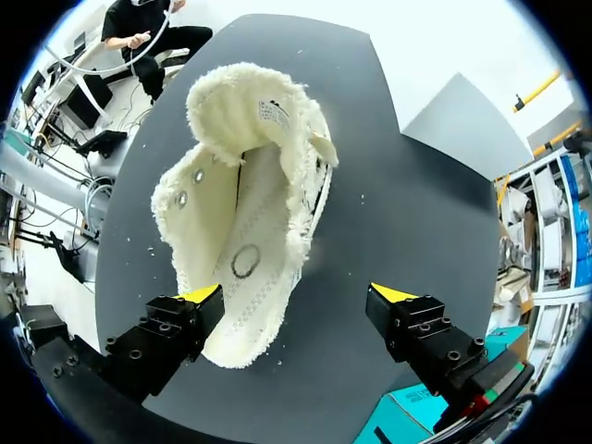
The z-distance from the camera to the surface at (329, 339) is 173 millimetres.
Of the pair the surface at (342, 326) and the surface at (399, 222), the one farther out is the surface at (399, 222).
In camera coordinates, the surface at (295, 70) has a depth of 243 millimetres.
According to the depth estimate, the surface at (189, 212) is 110 millimetres from the camera.
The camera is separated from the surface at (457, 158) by 248 millimetres.
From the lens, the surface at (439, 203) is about 225 millimetres away.
